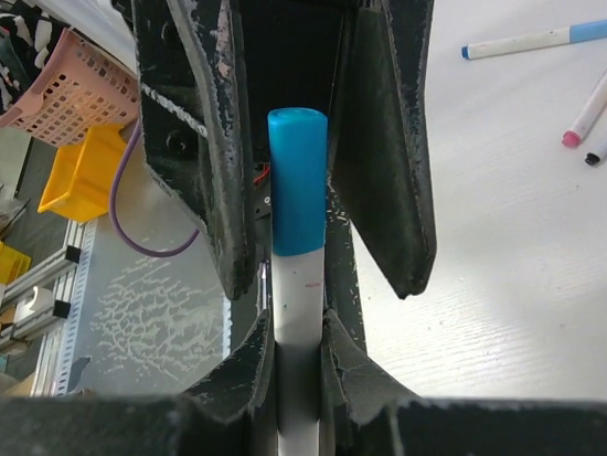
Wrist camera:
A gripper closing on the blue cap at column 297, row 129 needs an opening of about 1.1 cm.
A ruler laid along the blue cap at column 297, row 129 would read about 3.0 cm.
